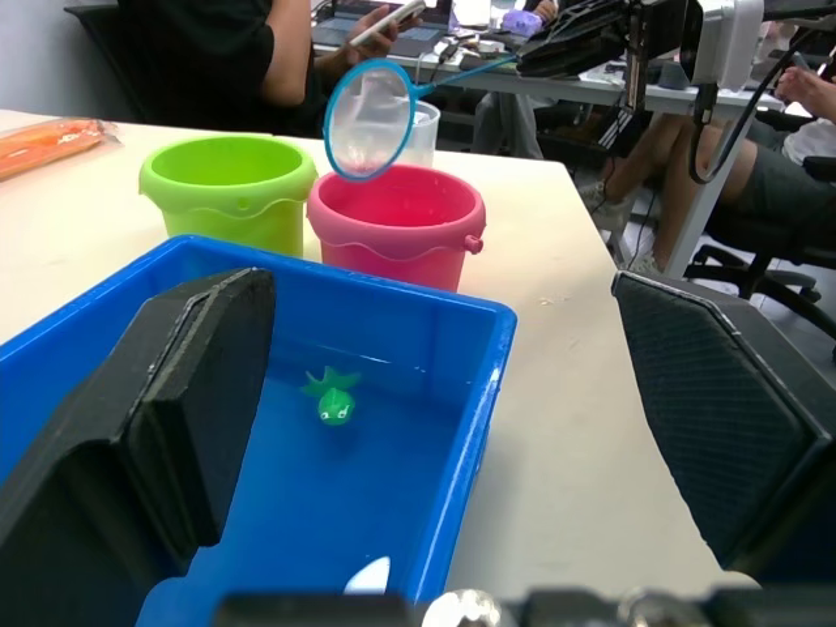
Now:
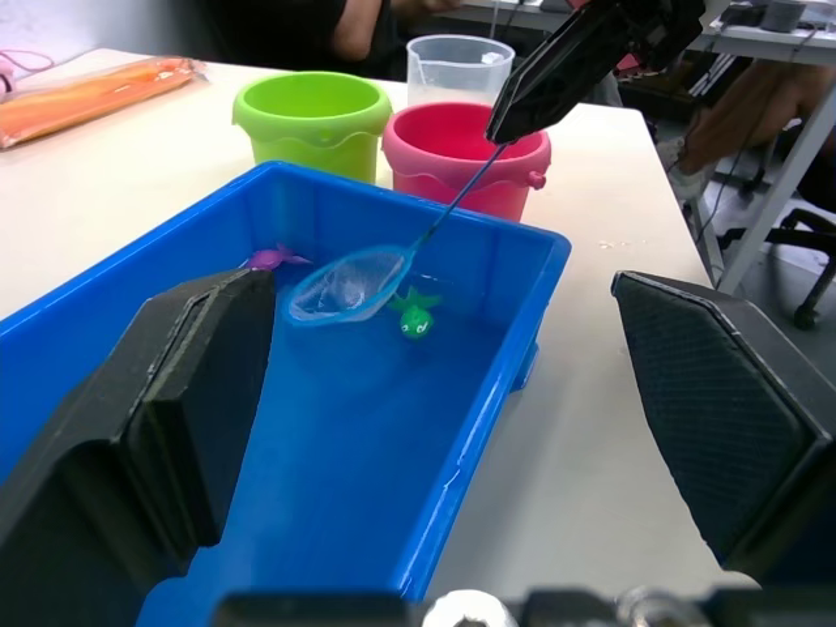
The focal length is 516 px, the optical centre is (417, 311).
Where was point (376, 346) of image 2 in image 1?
[310, 439]
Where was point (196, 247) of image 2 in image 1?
[92, 340]
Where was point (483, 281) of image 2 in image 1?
[425, 358]
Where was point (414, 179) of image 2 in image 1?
[344, 249]
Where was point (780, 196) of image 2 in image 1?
[693, 234]
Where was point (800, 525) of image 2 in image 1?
on the gripper
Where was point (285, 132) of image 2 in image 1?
[198, 202]
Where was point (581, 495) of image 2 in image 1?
hidden
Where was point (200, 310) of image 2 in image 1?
on the gripper
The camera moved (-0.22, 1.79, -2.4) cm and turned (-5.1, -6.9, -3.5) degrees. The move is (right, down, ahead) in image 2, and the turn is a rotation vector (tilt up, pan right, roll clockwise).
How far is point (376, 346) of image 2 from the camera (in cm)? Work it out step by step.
Same point in image 1: (310, 439)
Lens distortion: small
With the camera's turn undone = (310, 439) rotated by (5.1, 6.9, 3.5) degrees = (369, 385)
Shift in y = 385 - 346 = 39 px
Pixels from centre = 385 - 311 = 74 px
Depth = (focal length * move down - pixels from centre * move ahead) / shift = (516 * 1.79 - 74 * (-2.4)) / 39 = (923.64 - (-177.6)) / 39 = 1101.24 / 39 = 28.2 cm
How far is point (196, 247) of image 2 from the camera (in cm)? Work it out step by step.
Same point in image 1: (92, 340)
Lens distortion: small
With the camera's turn undone = (92, 340) rotated by (5.1, 6.9, 3.5) degrees = (173, 277)
Shift in y = 277 - 247 = 30 px
Pixels from centre = 277 - 311 = -34 px
Depth = (focal length * move down - pixels from centre * move ahead) / shift = (516 * 1.79 - (-34) * (-2.4)) / 30 = (923.64 - 81.6) / 30 = 842.04 / 30 = 28.1 cm
